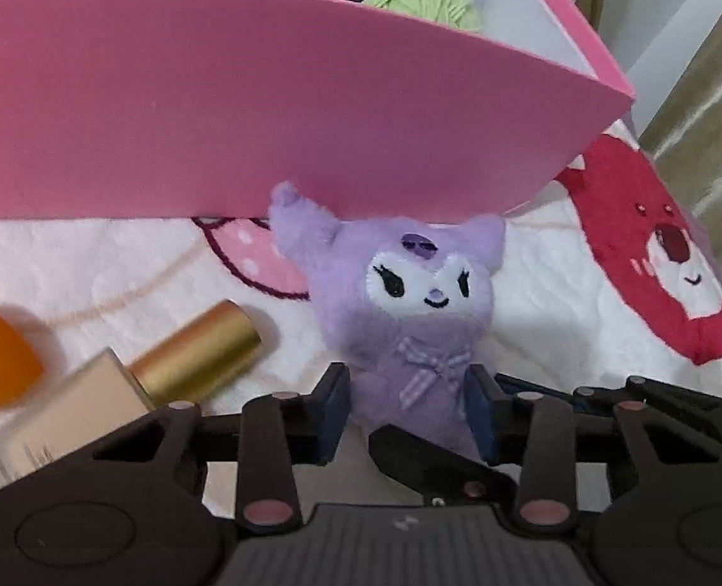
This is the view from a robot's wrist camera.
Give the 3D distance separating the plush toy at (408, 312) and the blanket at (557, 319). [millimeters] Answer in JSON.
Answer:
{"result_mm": 110}
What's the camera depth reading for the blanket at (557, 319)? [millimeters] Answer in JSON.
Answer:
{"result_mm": 230}
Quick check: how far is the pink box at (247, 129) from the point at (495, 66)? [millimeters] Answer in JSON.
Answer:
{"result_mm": 84}
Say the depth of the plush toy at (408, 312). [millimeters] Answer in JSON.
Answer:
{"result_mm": 161}
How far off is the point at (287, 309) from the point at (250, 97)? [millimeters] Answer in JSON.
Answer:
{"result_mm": 85}
